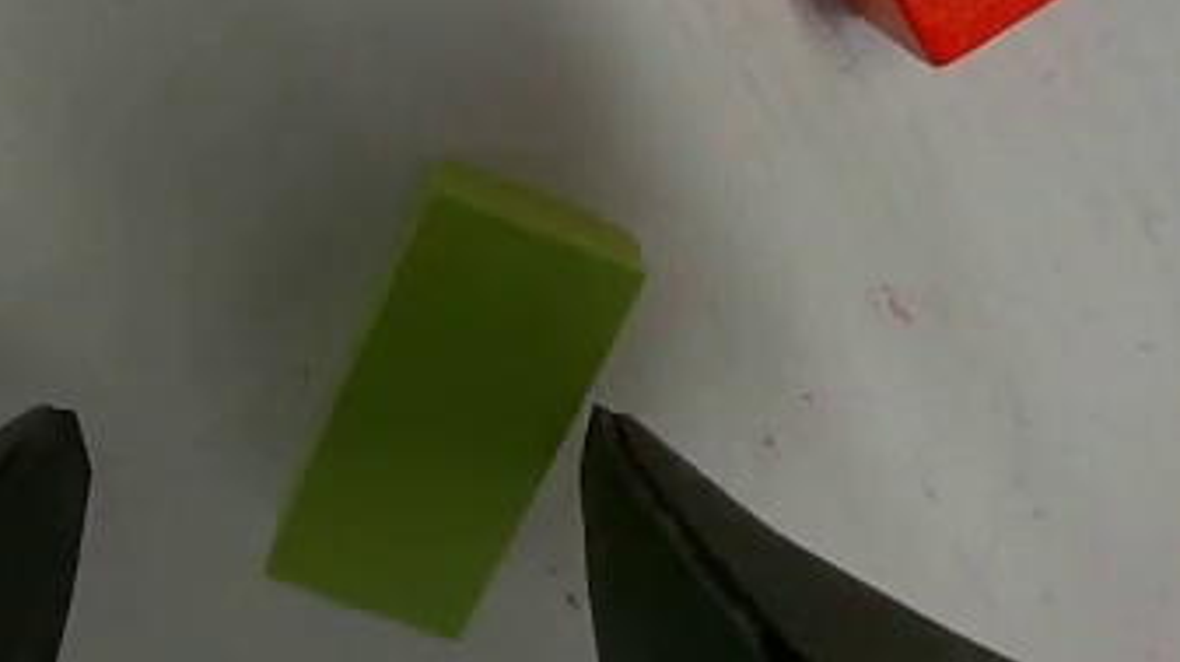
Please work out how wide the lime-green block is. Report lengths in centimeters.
2.3 centimeters.

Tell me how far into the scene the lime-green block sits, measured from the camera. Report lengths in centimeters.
14.0 centimeters.

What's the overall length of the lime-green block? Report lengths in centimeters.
5.1 centimeters.

